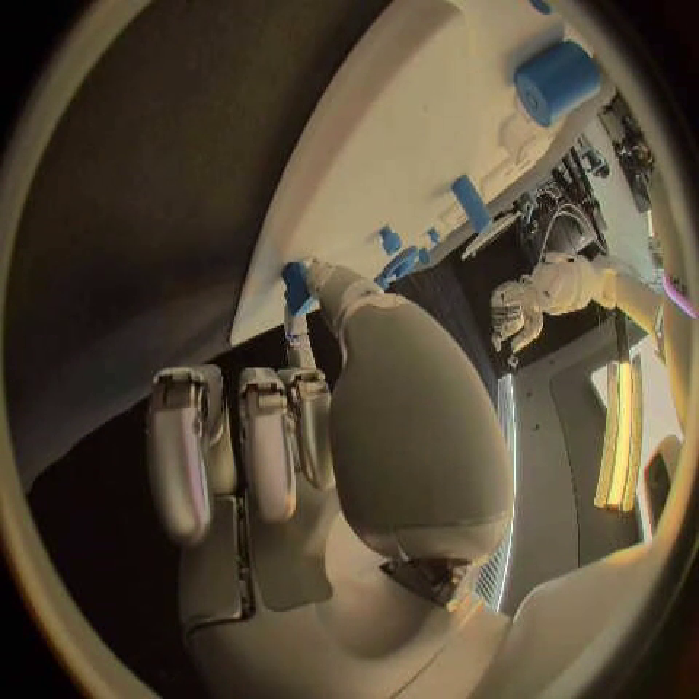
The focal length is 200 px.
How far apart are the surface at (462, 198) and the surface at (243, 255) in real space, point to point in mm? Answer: 154 millimeters
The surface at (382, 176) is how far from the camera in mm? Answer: 77 millimeters
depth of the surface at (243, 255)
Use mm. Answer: 98 millimeters
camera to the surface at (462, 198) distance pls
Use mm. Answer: 115 millimeters
